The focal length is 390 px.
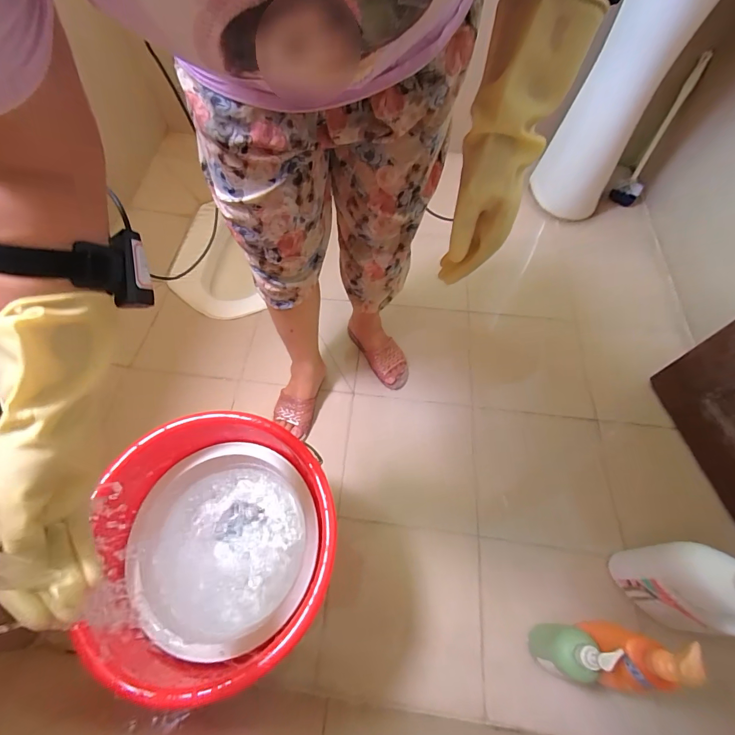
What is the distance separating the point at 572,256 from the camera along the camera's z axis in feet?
4.22

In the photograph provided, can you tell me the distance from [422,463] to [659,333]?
727 millimetres

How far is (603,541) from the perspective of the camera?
874 mm

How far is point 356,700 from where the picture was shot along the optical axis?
2.325ft

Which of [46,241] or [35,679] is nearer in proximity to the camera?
[46,241]

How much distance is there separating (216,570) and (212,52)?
0.69 m

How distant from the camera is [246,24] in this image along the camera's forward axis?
0.20 m

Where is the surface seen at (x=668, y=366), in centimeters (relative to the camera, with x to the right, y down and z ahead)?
(72.7, -0.5, 99.3)

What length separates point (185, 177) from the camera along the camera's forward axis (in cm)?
136.6

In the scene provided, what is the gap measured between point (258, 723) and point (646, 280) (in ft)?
4.70

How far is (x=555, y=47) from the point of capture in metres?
0.32

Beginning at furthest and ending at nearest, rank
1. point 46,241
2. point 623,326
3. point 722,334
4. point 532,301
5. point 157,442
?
point 532,301 → point 623,326 → point 722,334 → point 157,442 → point 46,241

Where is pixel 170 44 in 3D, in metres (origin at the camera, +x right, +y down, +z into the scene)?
(-0.113, -0.186, 0.214)

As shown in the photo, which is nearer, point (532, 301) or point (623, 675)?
point (623, 675)

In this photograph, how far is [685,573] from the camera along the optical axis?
0.67 meters

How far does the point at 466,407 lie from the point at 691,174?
937 millimetres

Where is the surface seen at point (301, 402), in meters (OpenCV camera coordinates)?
(-0.161, 0.083, 0.930)

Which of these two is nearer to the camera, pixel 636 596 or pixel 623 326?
pixel 636 596

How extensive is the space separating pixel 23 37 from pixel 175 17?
81mm

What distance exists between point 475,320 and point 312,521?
2.594ft

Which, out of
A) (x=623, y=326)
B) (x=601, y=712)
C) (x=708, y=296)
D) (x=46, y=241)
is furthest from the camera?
(x=623, y=326)

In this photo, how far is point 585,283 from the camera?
48.67 inches

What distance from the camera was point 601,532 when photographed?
0.88 meters
